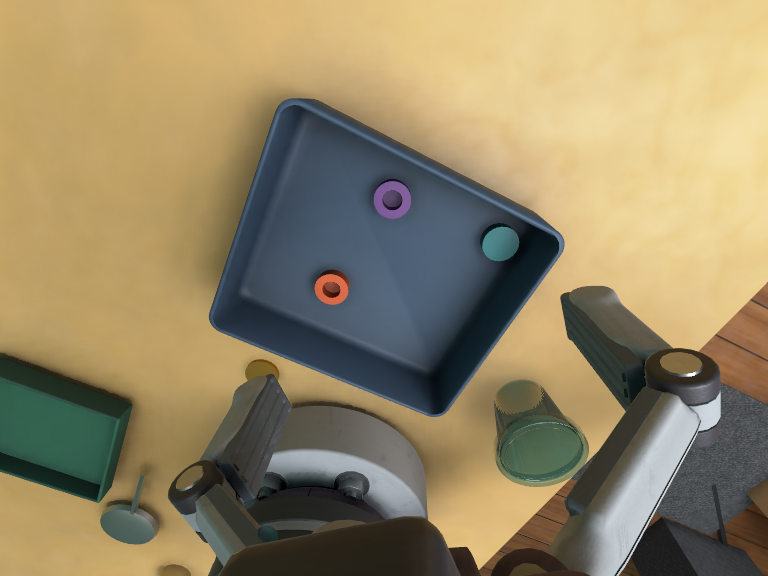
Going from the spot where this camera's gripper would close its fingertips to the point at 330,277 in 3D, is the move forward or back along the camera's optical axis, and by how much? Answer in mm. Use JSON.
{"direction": "forward", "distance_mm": 129}

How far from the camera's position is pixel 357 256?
259mm

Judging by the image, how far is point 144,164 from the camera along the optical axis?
0.247 meters

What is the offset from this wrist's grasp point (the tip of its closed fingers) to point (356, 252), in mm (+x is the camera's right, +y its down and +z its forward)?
(-28, -44, 130)

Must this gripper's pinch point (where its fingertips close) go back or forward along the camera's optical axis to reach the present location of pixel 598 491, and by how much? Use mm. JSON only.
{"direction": "back", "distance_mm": 65}

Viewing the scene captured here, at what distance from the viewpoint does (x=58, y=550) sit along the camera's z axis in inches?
16.66

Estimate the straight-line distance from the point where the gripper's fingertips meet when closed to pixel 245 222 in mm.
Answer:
129

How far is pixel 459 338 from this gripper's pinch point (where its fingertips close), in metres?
0.159

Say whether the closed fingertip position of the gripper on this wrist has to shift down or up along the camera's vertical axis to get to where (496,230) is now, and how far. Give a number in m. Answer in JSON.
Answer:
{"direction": "up", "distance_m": 0.055}

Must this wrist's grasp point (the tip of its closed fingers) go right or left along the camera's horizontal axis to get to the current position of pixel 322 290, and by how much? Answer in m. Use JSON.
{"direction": "left", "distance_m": 0.050}

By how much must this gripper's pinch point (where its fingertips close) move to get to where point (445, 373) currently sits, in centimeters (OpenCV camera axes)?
(3.4, 3.9, 15.3)

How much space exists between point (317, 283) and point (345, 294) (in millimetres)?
19

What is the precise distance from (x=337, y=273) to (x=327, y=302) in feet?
0.069

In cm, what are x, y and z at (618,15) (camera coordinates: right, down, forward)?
(12.1, -14.1, 20.5)

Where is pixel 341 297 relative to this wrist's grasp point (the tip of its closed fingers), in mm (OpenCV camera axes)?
(-38, -15, 135)

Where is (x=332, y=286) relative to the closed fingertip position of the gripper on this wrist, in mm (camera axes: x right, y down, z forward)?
(-44, -22, 140)

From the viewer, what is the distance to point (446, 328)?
0.917ft

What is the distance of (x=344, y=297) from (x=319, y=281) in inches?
0.76

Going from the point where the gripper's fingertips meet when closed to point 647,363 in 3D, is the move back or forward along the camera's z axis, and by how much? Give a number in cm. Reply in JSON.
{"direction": "back", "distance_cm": 4.7}

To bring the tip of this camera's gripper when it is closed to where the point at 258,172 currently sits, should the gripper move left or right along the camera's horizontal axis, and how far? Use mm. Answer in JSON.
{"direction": "left", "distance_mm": 72}
